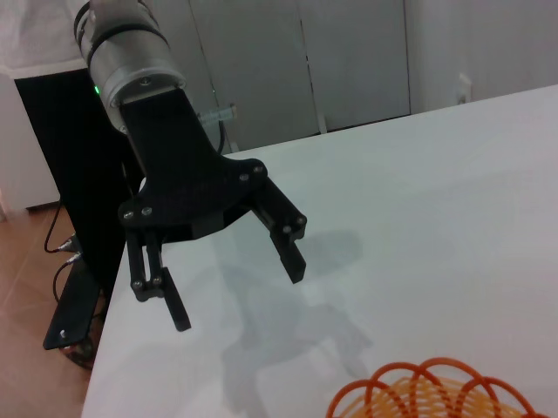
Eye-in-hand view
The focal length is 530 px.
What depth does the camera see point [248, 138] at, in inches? About 76.9 inches
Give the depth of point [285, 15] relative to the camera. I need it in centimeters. About 167.6 centimeters
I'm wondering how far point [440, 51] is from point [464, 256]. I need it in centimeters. About 116.7 centimeters
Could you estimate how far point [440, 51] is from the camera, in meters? About 1.461 meters
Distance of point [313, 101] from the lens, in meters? About 1.830 meters
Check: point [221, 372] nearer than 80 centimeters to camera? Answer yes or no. Yes
